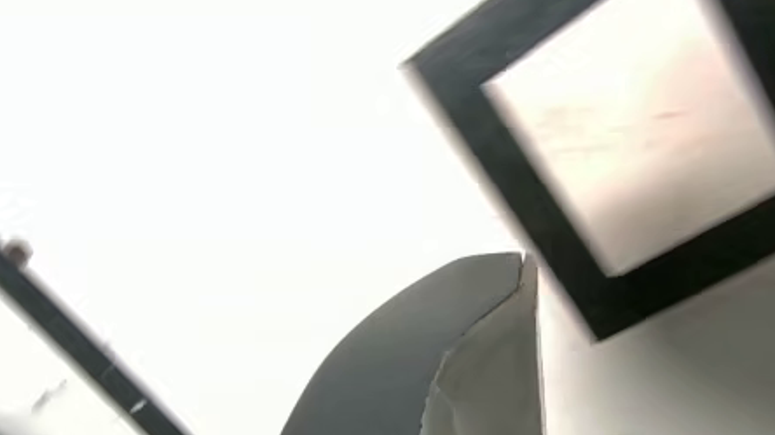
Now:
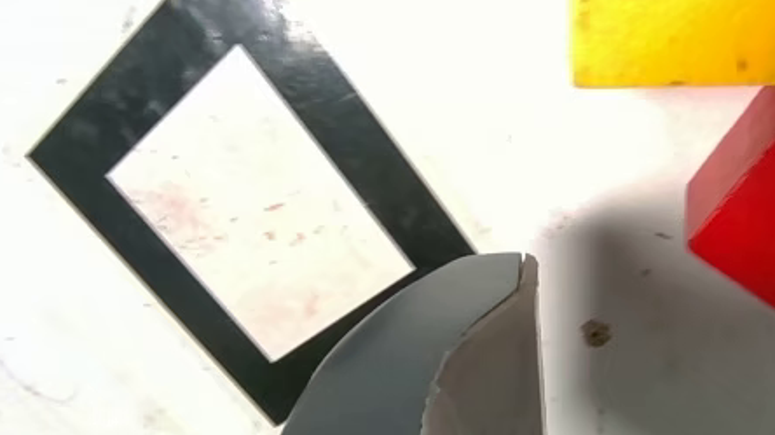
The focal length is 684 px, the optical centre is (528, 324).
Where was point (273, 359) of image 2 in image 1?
[614, 273]
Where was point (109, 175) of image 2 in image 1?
[492, 81]
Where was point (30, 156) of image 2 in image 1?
[410, 61]
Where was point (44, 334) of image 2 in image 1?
[360, 248]
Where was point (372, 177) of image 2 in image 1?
out of view
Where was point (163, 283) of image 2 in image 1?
[515, 194]
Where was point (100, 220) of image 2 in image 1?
[465, 128]
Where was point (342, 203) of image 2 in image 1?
[741, 114]
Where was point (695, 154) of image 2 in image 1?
out of view
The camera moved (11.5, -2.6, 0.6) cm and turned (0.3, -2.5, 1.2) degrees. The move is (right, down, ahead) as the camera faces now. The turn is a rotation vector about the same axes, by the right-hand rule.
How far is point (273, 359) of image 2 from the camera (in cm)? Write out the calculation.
In image 1: (614, 273)
Lens distortion: small
Corrected for the turn = (614, 273) rotated by (-0.3, 2.5, -1.2) degrees = (643, 274)
Shift in x = 643 - 273 = 370 px
Pixels from centre = 643 - 528 = 115 px
Depth = (focal length * move right - pixels from centre * move ahead) / shift = (684 * 11.5 - 115 * 0.6) / 370 = (7866 - 69) / 370 = 7797 / 370 = 21.1 cm
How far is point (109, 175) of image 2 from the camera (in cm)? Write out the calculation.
In image 1: (492, 81)
Lens distortion: small
Corrected for the turn = (492, 81) rotated by (-0.3, 2.5, -1.2) degrees = (517, 86)
Shift in x = 517 - 109 = 408 px
Pixels from centre = 517 - 528 = -11 px
Depth = (focal length * move right - pixels from centre * move ahead) / shift = (684 * 11.5 - (-11) * 0.6) / 408 = (7866 - (-6.6)) / 408 = 7872.6 / 408 = 19.3 cm
